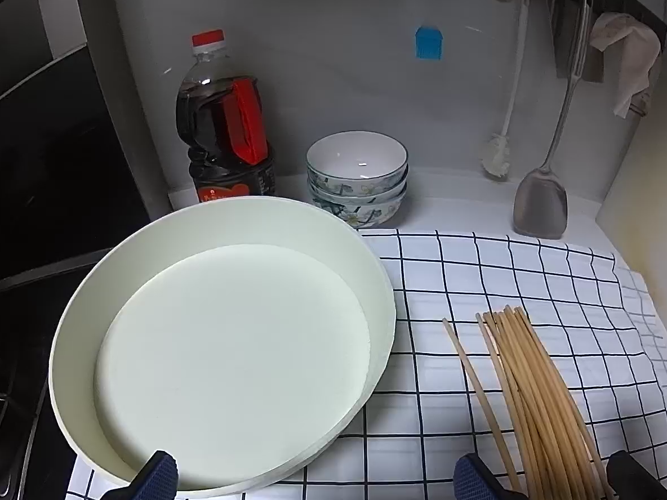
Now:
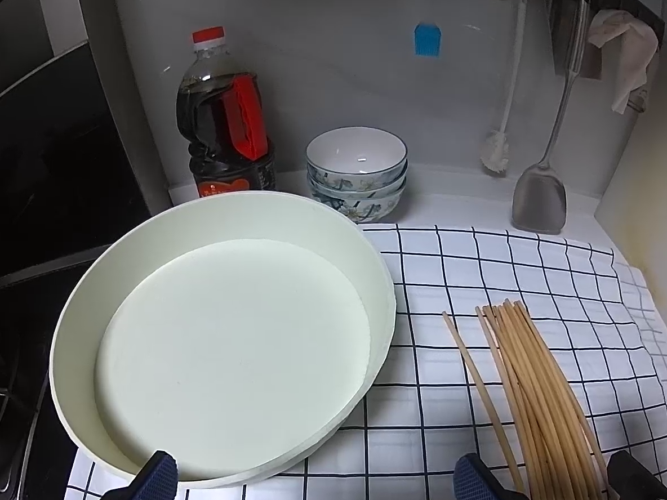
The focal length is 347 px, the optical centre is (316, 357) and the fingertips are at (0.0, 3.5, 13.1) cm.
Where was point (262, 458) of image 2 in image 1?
[263, 467]
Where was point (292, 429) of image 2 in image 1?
[291, 435]
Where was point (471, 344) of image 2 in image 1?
[472, 351]
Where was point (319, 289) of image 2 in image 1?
[318, 295]
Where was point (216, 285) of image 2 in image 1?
[216, 291]
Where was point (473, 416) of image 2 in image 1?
[472, 423]
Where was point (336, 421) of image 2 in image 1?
[337, 429]
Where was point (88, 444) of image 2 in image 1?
[87, 451]
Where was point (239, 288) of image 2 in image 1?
[239, 294]
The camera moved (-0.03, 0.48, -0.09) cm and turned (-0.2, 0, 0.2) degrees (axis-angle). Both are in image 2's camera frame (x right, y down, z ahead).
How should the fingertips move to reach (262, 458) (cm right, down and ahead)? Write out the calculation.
Same point in image 1: (263, 467)
Lens distortion: small
With the camera's turn undone = (263, 467) rotated by (0.2, 0, -0.2) degrees = (263, 466)
Disparity in y = 466 - 458 = 8 px, too small to triangulate
Depth by eye ≈ 23.9 cm
Right of the camera ≈ -3.8 cm
Down from the camera ≈ 7.2 cm
From the fingertips = (right, down, depth) - fingertips = (-3.8, 7.2, 23.9) - (0.0, 3.5, 13.1) = (-3.8, 3.7, 10.8) cm
Between the fingers? no
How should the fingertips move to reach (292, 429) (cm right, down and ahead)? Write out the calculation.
Same point in image 1: (291, 435)
Lens distortion: small
With the camera's turn undone = (291, 435) rotated by (0.2, 0, -0.2) degrees = (291, 434)
Disparity in y = 434 - 429 = 5 px, too small to triangulate
Depth by eye ≈ 25.0 cm
Right of the camera = (x - centre x) · depth / focal length = (292 - 316) · 25.0 / 347 = -1.7 cm
Down from the camera = (y - centre y) · depth / focal length = (429 - 357) · 25.0 / 347 = 5.2 cm
From the fingertips = (right, down, depth) - fingertips = (-1.7, 5.2, 25.0) - (0.0, 3.5, 13.1) = (-1.7, 1.7, 11.9) cm
Between the fingers? no
